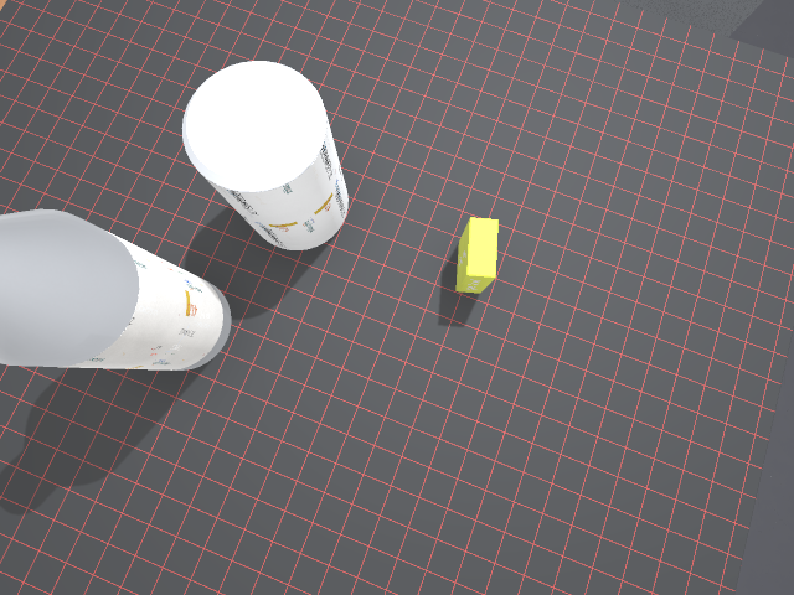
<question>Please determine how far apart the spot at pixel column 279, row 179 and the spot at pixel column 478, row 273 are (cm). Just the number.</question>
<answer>12.6</answer>
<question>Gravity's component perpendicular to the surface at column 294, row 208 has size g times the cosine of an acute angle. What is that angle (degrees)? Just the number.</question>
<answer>90</answer>
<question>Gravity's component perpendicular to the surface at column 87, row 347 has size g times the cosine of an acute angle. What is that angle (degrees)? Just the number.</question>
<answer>90</answer>
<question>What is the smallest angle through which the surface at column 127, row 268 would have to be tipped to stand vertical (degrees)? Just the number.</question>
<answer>0</answer>
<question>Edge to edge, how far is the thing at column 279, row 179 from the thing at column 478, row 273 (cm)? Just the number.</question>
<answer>8.6</answer>
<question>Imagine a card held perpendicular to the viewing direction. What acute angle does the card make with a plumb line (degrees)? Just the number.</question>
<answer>80</answer>
